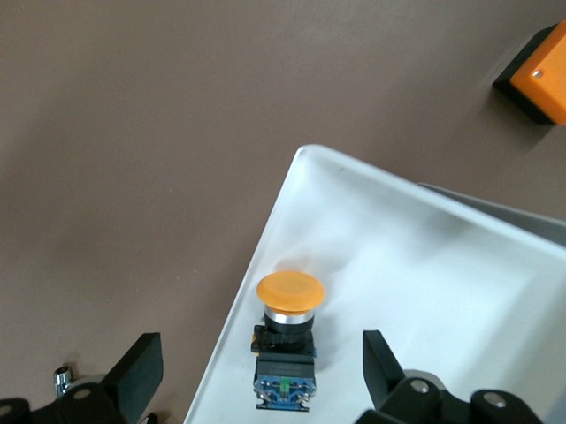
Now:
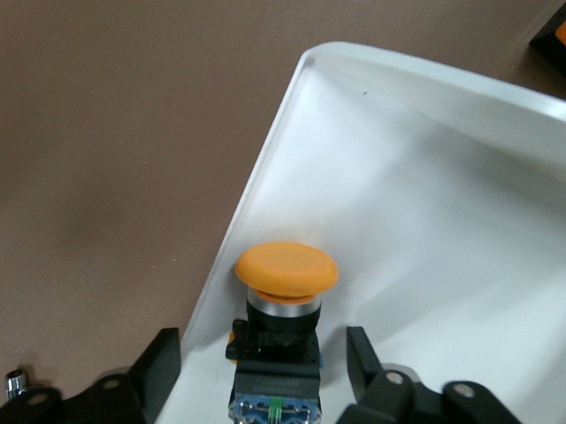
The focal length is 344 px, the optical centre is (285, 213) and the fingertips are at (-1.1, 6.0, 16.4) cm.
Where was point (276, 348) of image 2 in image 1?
[284, 344]
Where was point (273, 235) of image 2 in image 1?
[281, 266]
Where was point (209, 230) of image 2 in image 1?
[224, 246]
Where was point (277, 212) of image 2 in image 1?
[283, 251]
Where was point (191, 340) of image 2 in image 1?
[224, 339]
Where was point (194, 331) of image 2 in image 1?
[226, 333]
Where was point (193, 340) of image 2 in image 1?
[225, 339]
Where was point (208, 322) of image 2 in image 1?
[237, 327]
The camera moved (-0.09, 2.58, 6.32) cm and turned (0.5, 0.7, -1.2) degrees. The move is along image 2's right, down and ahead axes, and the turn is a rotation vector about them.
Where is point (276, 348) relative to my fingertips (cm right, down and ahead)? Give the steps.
Same point in image 1: (284, 344)
Lens distortion: small
With the camera's turn undone = (284, 344) rotated by (-0.5, -0.7, 1.2) degrees = (277, 347)
Parallax in x = 277 - 276 = 1 px, too small to triangulate
Depth by eye ≈ 13.0 cm
Right of the camera = (x - centre x) * depth / focal length = (276 - 285) * 13.0 / 344 = -0.3 cm
Down from the camera = (y - centre y) * depth / focal length = (348 - 213) * 13.0 / 344 = 5.1 cm
Offset = (right, down, depth) - fingertips = (-0.3, 5.1, 13.0) - (-1.1, 6.0, 16.4) = (0.8, -0.9, -3.4) cm
Between the fingers? maybe
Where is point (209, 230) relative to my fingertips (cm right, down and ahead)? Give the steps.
Same point in image 1: (224, 246)
Lens distortion: small
With the camera's turn undone = (224, 246) rotated by (-0.5, -0.7, 1.2) degrees = (219, 248)
Parallax in y = 248 - 230 = 18 px
Pixels from centre = 248 - 213 = 35 px
Depth = (focal length * move down - pixels from centre * move ahead) / parallax = (344 * 2.58 - 35 * 6.32) / 18 = (887.52 - 221.2) / 18 = 666.32 / 18 = 37.0 cm
Right of the camera = (x - centre x) * depth / focal length = (209 - 285) * 37.0 / 344 = -8.2 cm
Down from the camera = (y - centre y) * depth / focal length = (230 - 213) * 37.0 / 344 = 1.8 cm
Offset = (right, down, depth) - fingertips = (-8.2, 1.8, 37.0) - (-1.1, 6.0, 16.4) = (-7.1, -4.2, 20.6) cm
Between the fingers? no
